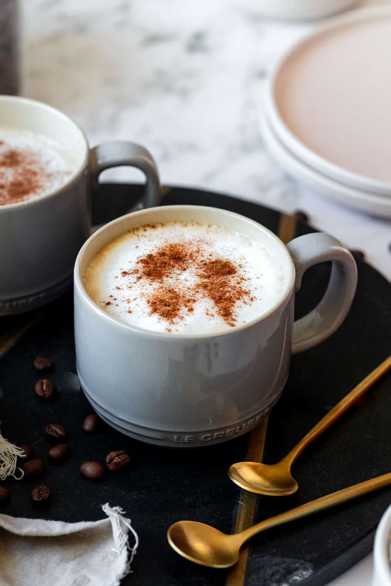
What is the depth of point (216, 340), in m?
0.655
